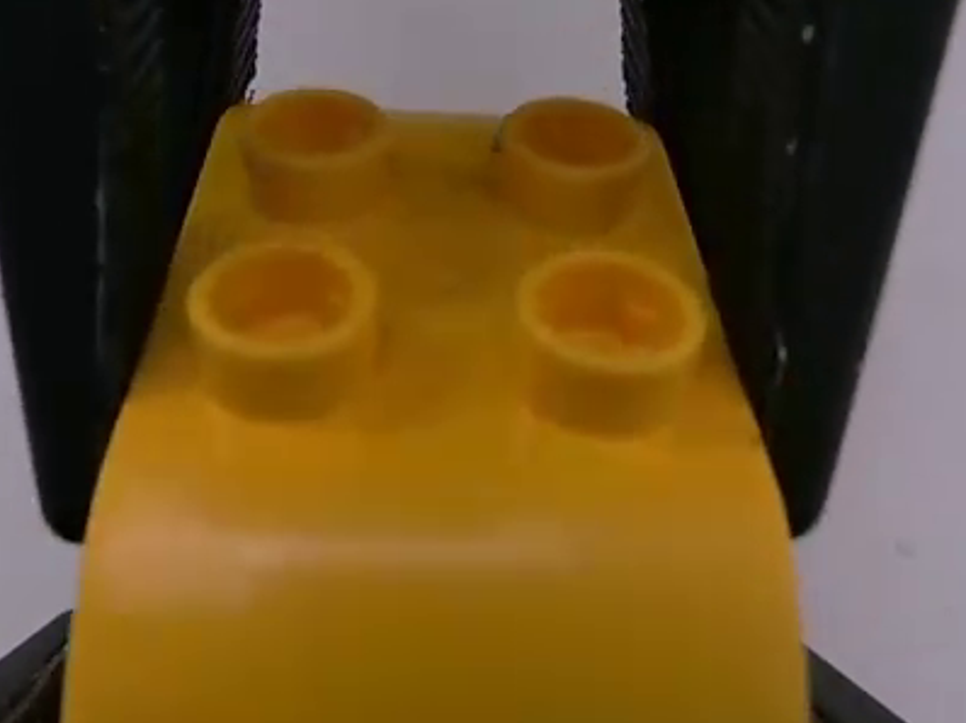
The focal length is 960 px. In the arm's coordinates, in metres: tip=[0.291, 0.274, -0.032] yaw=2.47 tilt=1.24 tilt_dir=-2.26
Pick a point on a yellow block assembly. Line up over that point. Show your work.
Yellow block assembly: pixel (435, 605)
Where the gripper would land: (410, 663)
Error right in the image ≈ -0.002 m
Error up in the image ≈ -0.020 m (as if seen from straight overhead; perspective puts the point's pixel above the landing spot)
Image right, in the arm's axes = (cos(yaw), sin(yaw)) = (cos(2.47), sin(2.47)) = (-0.783, 0.622)
Image up, in the arm's axes = (-sin(yaw), cos(yaw)) = (-0.622, -0.783)
Move = error right × image right + error up × image up = -0.002 × (-0.783, 0.622) + (-0.020) × (-0.622, -0.783) = (0.014, 0.014) m
Goal = tip + move = (0.291, 0.274) + (0.014, 0.014) = (0.305, 0.288) m
Length of the move = √(0.014² + 0.014²) = 0.01980 m
Lined up already (within 0.02 m)? 0.01980 < 0.02, so yes
